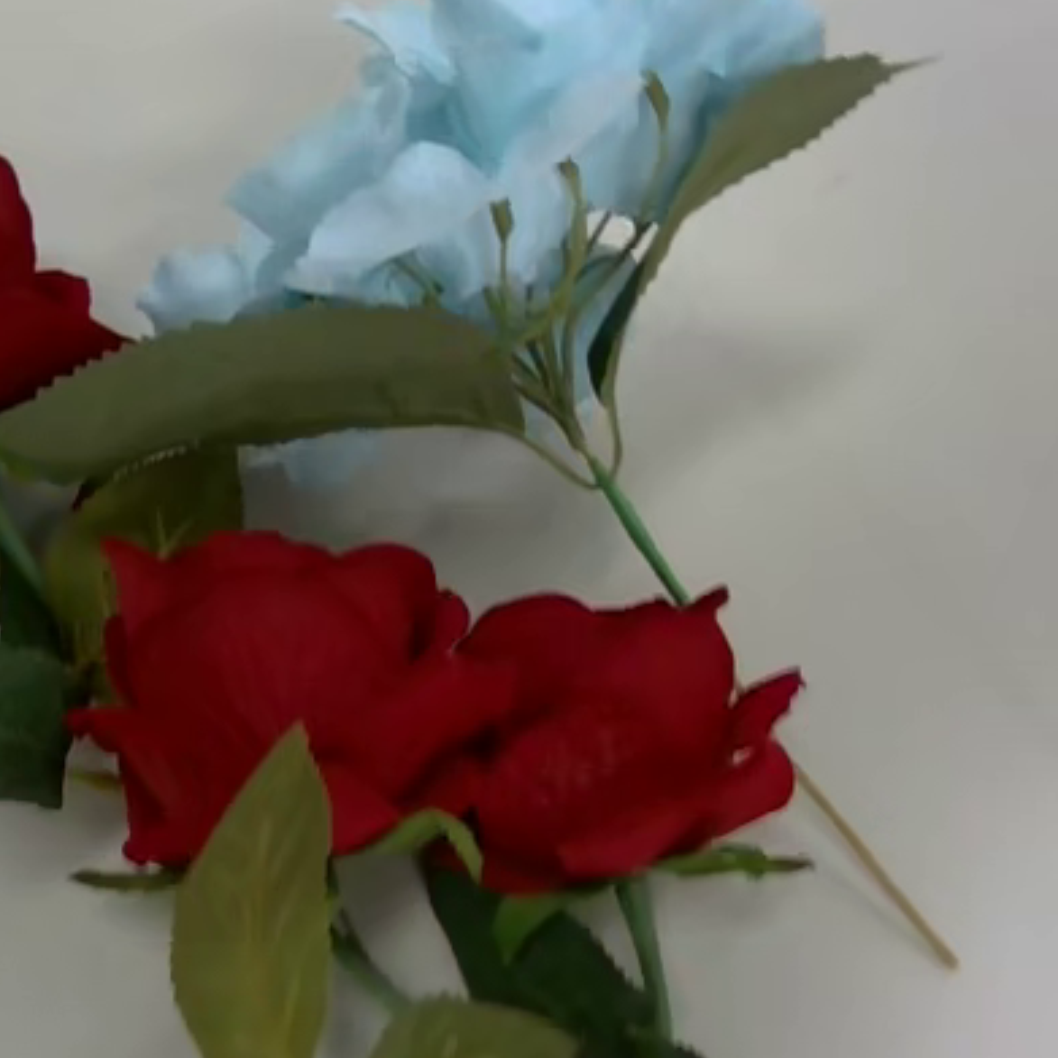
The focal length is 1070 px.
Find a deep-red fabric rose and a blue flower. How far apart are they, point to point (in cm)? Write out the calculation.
Deep-red fabric rose: at (204, 664), depth ≈ 19.6 cm
Blue flower: at (510, 58), depth ≈ 19.2 cm
Difference in the image plane ≈ 12.4 cm
Depth difference = 19.6 − 19.2 = 0.4 cm
Straight-line distance = √(difference in the image plane² + depth difference²) = √(12.4² + 0.4²) = 12.4 cm
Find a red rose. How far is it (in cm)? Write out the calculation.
Location: (612, 742)
Opposite edges: (487, 744), (771, 740)
Size in the image = √((771 − 487)² + (744 − 740)²) = 284 px
Actual size ≈ 6.4 cm
Depth = focal length × actual size / size in the image = 1070 × 6.4 / 284 = 24.1 cm
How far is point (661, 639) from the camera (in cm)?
22.6
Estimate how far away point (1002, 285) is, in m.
0.398
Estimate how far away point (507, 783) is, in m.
0.226
